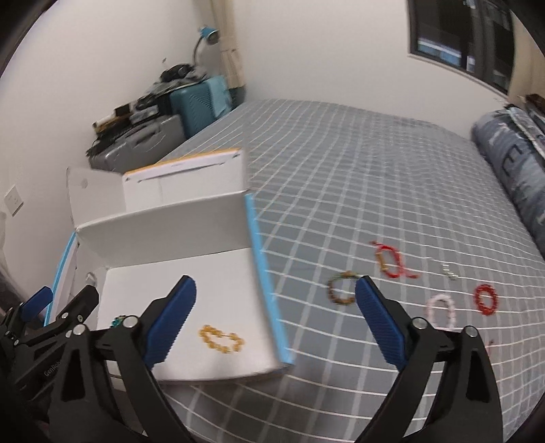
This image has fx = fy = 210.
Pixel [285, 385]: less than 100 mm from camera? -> nope
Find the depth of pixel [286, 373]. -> roughly 221 mm
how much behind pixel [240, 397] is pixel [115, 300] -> roughly 85 mm
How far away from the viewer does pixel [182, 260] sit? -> roughly 350 mm
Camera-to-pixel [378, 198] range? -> roughly 494 mm
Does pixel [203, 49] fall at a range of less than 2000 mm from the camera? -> yep
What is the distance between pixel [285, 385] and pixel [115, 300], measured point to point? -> roughly 324 mm
